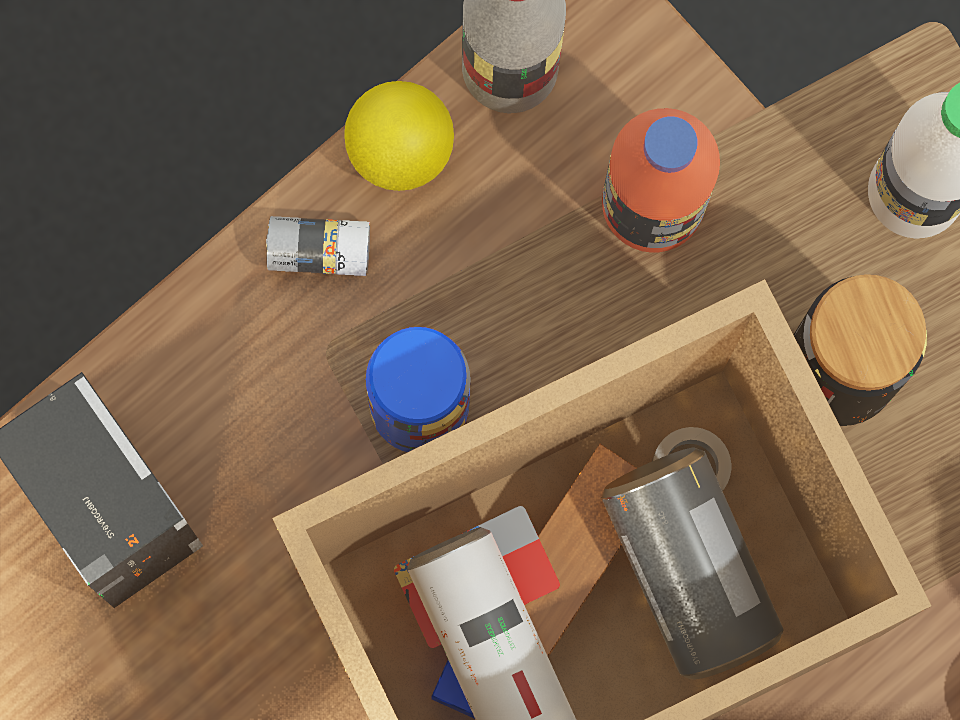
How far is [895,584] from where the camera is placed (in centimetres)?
188.0

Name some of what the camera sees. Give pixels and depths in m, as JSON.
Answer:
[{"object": "bottle", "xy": [660, 179], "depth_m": 1.989}, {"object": "battery", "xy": [318, 246], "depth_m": 2.096}]

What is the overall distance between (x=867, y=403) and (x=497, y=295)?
0.820 feet

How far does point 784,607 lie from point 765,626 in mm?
95

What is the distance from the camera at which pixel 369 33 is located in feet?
10.251

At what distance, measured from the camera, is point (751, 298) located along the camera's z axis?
1.903 metres

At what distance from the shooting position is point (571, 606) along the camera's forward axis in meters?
2.041

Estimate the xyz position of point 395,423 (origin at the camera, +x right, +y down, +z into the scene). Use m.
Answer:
(-0.049, 0.037, 2.002)

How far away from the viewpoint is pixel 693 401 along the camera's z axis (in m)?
2.113

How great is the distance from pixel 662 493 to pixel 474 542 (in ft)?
0.366

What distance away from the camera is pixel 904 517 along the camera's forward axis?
210.7cm

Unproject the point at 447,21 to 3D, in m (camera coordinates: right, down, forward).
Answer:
(-0.029, -0.305, 3.127)

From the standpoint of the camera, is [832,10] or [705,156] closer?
[705,156]

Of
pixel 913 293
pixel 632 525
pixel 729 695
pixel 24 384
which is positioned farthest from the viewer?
pixel 24 384

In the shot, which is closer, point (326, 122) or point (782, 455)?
point (782, 455)

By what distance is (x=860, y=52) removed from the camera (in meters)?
3.126

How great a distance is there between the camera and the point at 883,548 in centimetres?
188.3

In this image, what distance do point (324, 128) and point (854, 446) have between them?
1.095 metres
